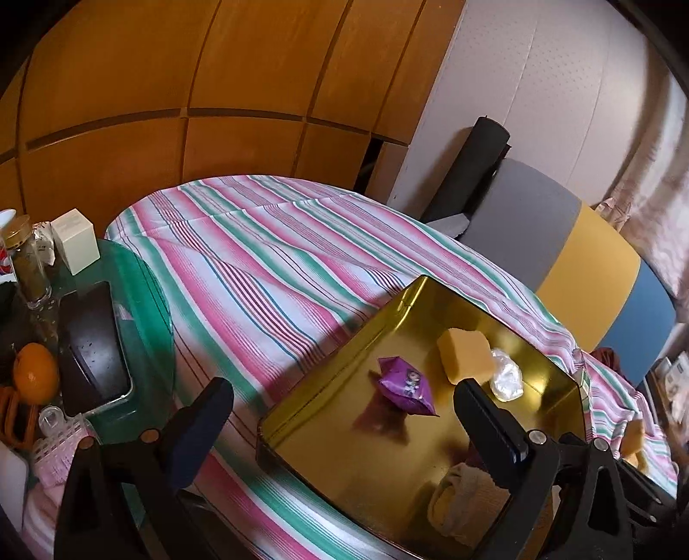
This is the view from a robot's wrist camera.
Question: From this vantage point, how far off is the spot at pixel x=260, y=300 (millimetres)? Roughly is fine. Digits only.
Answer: 259

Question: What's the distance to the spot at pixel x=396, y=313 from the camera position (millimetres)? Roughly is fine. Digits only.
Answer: 296

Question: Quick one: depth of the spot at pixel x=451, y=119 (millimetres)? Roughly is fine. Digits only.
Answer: 996

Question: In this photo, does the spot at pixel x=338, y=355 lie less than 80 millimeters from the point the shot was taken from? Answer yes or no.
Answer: no

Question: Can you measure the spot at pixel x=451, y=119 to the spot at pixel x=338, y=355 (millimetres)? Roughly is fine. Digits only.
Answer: 1355

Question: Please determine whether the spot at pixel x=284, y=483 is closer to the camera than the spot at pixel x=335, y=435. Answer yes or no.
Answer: yes

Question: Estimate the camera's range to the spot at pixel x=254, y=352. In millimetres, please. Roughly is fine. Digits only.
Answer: 215

